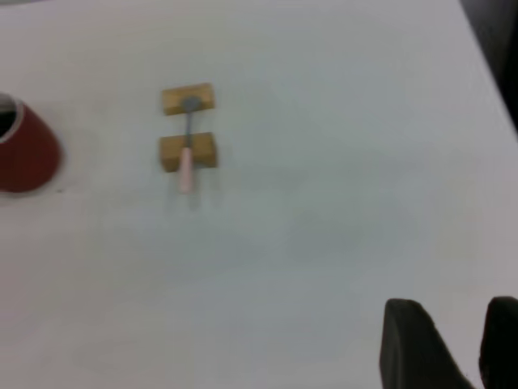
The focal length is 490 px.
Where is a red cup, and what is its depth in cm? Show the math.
Position in the image: (29, 146)
Edges: (30, 109), (30, 190)
Apparent size = 190 - 109 = 81 px
Physical size: about 8.7 cm
Distance from the camera = focal length * physical size / apparent size = 490 * 8.7 / 81 = 52.6 cm
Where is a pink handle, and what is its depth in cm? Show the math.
Position in the image: (186, 161)
Edges: (186, 147), (186, 193)
Apparent size = 193 - 147 = 46 px
Physical size: about 4.7 cm
Distance from the camera = focal length * physical size / apparent size = 490 * 4.7 / 46 = 50.1 cm
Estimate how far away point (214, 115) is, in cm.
55.7
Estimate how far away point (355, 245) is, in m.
0.463
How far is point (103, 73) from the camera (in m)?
0.603
